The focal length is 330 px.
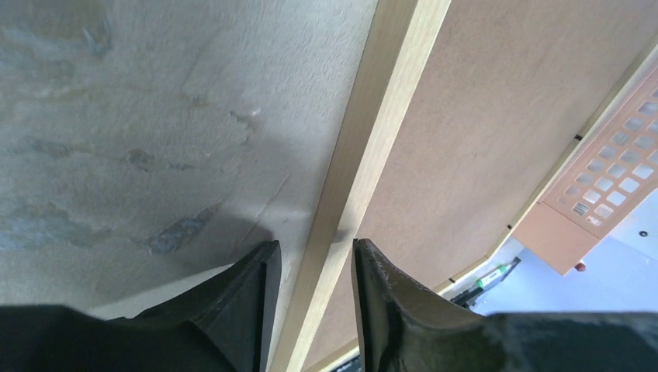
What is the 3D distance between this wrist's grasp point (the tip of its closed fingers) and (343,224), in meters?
0.015

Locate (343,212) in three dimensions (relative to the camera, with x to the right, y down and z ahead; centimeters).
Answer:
(0.4, 1.0, 13.9)

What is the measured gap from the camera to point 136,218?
0.322 feet

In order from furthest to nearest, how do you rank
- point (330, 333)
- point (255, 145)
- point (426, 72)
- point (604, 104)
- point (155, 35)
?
point (604, 104)
point (330, 333)
point (426, 72)
point (255, 145)
point (155, 35)

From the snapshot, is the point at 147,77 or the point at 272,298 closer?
the point at 147,77

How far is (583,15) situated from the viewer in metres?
0.187

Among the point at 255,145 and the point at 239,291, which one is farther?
the point at 255,145

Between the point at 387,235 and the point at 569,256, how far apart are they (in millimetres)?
386

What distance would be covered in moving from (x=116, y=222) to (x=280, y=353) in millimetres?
156

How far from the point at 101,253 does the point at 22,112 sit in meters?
0.047

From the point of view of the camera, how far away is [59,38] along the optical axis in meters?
0.064

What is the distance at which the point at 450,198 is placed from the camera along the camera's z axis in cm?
23.5

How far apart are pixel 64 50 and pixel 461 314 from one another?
9.5 cm

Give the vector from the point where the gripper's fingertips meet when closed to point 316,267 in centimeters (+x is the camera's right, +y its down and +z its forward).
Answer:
(-0.1, 1.3, 1.4)

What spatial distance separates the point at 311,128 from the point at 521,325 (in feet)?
0.313

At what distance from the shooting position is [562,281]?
28.38 inches

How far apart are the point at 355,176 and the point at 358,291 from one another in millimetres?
44

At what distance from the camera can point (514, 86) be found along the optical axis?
18.7cm

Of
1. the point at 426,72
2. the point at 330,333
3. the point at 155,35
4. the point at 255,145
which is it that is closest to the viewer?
the point at 155,35

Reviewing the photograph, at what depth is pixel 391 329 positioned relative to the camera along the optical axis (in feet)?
0.204

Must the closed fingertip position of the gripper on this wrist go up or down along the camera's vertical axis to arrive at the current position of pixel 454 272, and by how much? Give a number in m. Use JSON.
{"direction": "down", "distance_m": 0.074}

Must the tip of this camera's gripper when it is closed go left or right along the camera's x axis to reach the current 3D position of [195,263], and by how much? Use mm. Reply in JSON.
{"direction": "left", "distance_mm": 44}

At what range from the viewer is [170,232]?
10.9 centimetres

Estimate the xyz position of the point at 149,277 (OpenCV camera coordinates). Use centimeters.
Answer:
(-6.4, 3.1, 11.5)

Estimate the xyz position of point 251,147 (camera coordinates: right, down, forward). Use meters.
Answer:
(-0.027, -0.013, 0.107)

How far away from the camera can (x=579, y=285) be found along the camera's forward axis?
2.283ft

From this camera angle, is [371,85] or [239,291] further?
[371,85]
